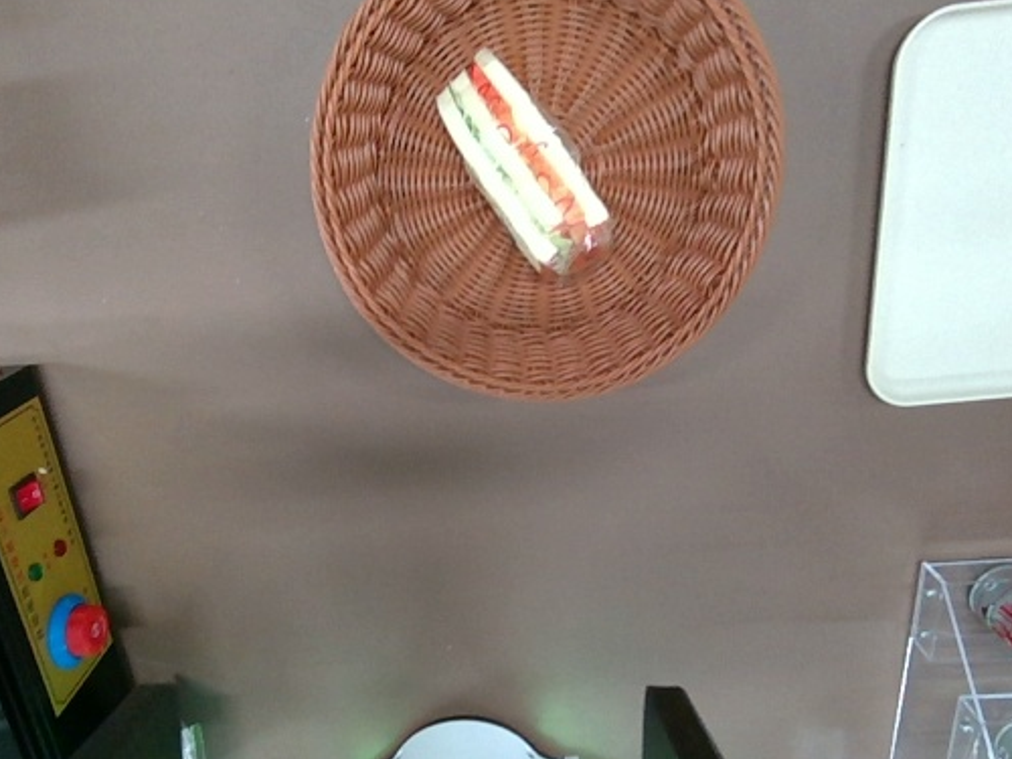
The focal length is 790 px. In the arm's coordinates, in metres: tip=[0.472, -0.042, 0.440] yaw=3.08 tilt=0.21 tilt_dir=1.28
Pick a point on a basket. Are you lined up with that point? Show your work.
Basket: at (411, 292)
Where the gripper would land: (483, 303)
Offset right in the picture ≈ -0.050 m
Offset up in the picture ≈ 0.010 m
Picture right, in the arm's axes = (cos(yaw), sin(yaw)) = (cos(3.08), sin(3.08)) = (-0.998, 0.062)
Picture up, in the arm's axes = (-sin(yaw), cos(yaw)) = (-0.062, -0.998)
Move = offset right × picture right + offset up × picture up = -0.050 × (-0.998, 0.062) + 0.010 × (-0.062, -0.998) = (0.049, -0.013) m
New position = tip + move = (0.472, -0.042) + (0.049, -0.013) = (0.521, -0.055) m
Length of the move = √(0.049² + (-0.013)²) = 0.051 m
Lined up (within 0.02 m)? 0.051 ≥ 0.02, so no
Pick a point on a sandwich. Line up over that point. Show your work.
Sandwich: at (527, 160)
Where the gripper would land: (483, 303)
Offset right in the picture ≈ 0.028 m
Offset up in the picture ≈ 0.099 m
Picture right, in the arm's axes = (cos(yaw), sin(yaw)) = (cos(3.08), sin(3.08)) = (-0.998, 0.062)
Picture up, in the arm's axes = (-sin(yaw), cos(yaw)) = (-0.062, -0.998)
Move = offset right × picture right + offset up × picture up = 0.028 × (-0.998, 0.062) + 0.099 × (-0.062, -0.998) = (-0.034, -0.097) m
New position = tip + move = (0.472, -0.042) + (-0.034, -0.097) = (0.438, -0.139) m
Length of the move = √((-0.034)² + (-0.097)²) = 0.103 m
Lined up already (within 0.02 m)? 0.103 ≥ 0.02, so no
